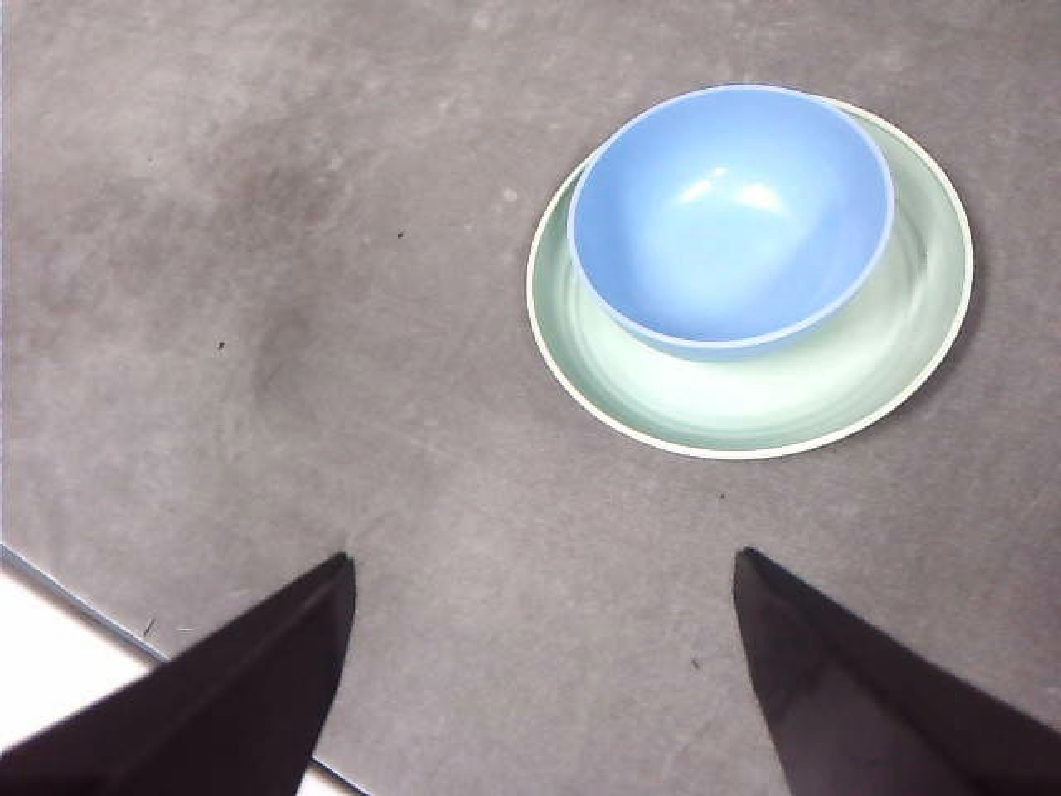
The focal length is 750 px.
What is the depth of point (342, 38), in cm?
52.2
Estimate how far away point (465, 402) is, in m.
0.381
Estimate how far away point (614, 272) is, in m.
0.362
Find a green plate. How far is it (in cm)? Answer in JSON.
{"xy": [793, 398], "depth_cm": 33.5}
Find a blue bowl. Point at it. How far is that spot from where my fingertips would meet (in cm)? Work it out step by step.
Where the fingertips would meet: pixel (549, 575), depth ~ 12.3 cm
Blue bowl: pixel (731, 216), depth ~ 38.3 cm
Forward = object depth - fingertip depth = 38.3 - 12.3 = 26.0 cm
Right of the fingertips ~ 9.5 cm
Down from the fingertips ~ -12.2 cm
Distance = sqrt(forward**2 + right**2 + down**2) = sqrt(26.0**2 + 9.5**2 + (-12.2)**2) = 30.3 cm
